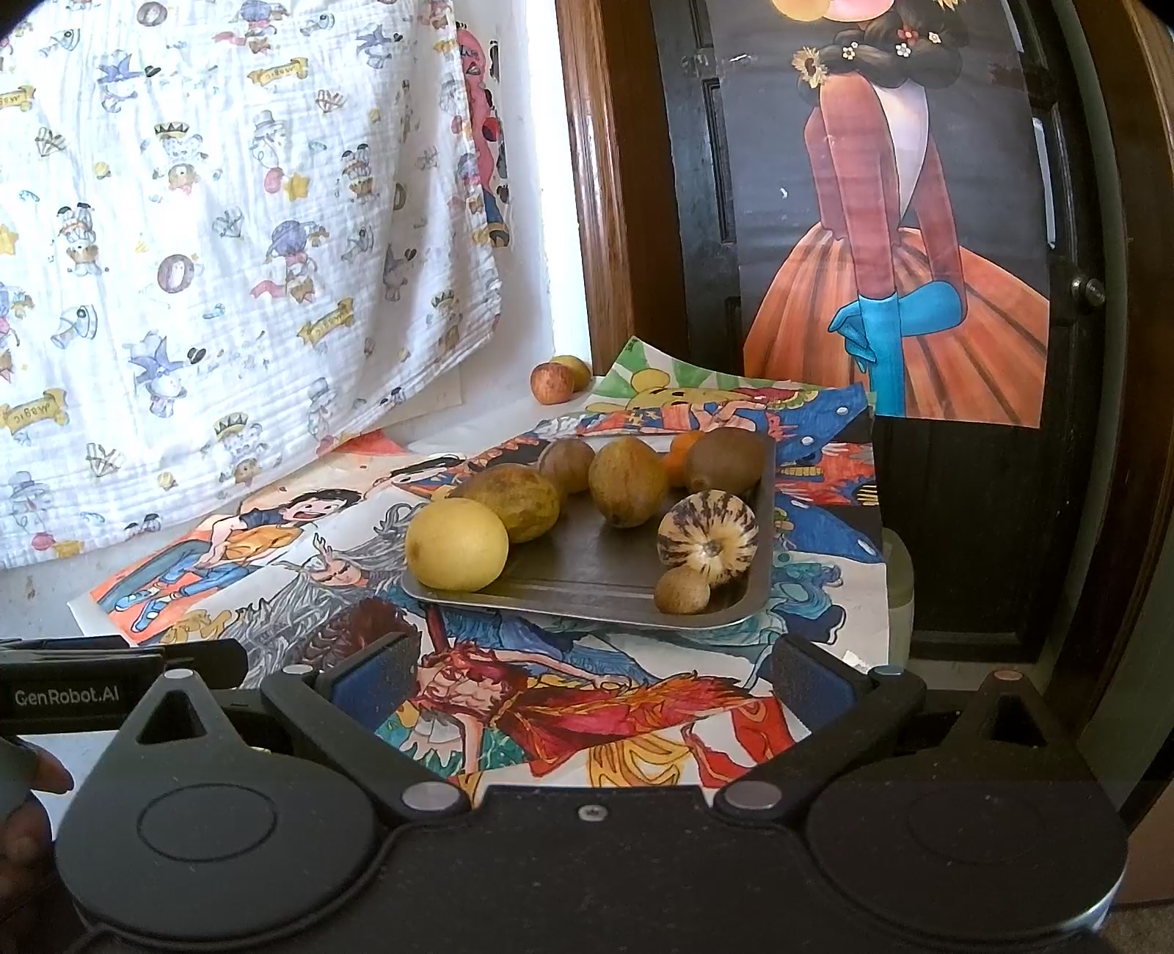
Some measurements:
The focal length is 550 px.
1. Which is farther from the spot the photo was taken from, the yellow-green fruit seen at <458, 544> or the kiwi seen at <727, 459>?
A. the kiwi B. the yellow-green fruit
A.
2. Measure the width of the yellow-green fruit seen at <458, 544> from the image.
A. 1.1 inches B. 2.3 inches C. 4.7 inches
B.
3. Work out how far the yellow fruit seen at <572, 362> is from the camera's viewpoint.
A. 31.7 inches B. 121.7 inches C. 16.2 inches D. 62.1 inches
A.
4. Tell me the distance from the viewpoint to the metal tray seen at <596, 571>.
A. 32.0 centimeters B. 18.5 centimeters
A.
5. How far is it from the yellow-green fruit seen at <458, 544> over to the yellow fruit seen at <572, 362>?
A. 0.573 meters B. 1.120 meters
A.
